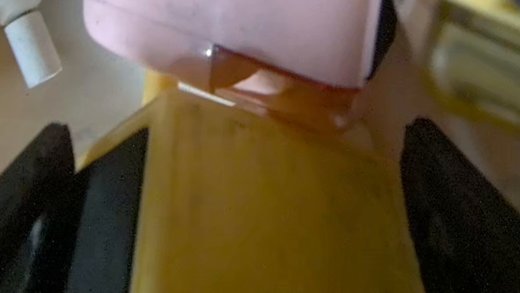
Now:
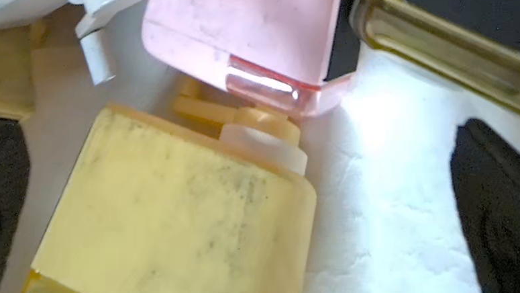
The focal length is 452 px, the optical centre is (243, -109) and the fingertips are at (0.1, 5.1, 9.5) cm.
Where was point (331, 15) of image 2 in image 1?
out of view
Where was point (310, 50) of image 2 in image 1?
[343, 32]
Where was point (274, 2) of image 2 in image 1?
out of view
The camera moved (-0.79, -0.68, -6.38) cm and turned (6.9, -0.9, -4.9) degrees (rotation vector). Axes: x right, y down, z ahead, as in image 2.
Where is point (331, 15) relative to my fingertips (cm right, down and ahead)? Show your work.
Match in image 1: out of view, so can't triangulate
Depth by eye ≈ 15.9 cm
Right of the camera ≈ 3.1 cm
Down from the camera ≈ 4.1 cm
Offset = (right, down, depth) - fingertips = (3.1, 4.1, 15.9) - (0.1, 5.1, 9.5) = (3.0, -1.0, 6.4) cm
Is that point where the fingertips would close? no
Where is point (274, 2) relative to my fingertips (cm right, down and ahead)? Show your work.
Match in image 1: out of view, so can't triangulate
Depth by eye ≈ 16.3 cm
Right of the camera ≈ 1.1 cm
Down from the camera ≈ 3.7 cm
Offset = (right, down, depth) - fingertips = (1.1, 3.7, 16.3) - (0.1, 5.1, 9.5) = (1.0, -1.4, 6.8) cm
Is that point where the fingertips would close? no
